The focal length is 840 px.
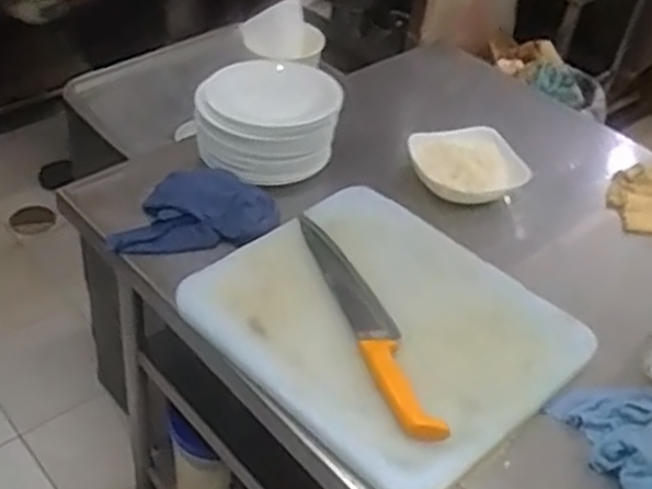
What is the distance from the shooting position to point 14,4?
1.419 metres

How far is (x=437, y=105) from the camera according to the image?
1.667m

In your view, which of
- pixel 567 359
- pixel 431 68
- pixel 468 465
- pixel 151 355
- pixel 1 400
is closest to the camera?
pixel 468 465

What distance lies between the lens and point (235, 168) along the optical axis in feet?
3.872

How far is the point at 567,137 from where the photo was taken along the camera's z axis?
1.792 metres

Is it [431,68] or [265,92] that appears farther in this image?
[431,68]

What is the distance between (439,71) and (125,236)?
798 millimetres

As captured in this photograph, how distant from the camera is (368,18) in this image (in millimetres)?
2252

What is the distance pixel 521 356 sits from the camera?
0.941m

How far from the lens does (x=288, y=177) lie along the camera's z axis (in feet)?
3.917

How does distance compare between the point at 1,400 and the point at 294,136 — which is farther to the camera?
the point at 1,400

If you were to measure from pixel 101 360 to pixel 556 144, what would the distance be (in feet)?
3.616

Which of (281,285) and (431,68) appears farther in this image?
(431,68)

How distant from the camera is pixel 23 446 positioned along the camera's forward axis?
1778 millimetres

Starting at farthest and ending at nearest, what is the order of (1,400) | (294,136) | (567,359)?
(1,400) → (294,136) → (567,359)

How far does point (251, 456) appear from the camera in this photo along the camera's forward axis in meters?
1.344

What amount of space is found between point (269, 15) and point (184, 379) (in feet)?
2.245

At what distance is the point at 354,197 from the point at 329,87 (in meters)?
0.160

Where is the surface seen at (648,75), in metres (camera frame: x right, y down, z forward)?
(1.001, -0.525, 2.765)

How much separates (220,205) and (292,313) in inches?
8.54

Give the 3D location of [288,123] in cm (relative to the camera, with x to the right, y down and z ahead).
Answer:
(-5.2, -16.4, 115.2)

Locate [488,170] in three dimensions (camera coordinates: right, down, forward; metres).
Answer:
(0.226, -0.103, 1.215)

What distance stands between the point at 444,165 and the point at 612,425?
0.458 m
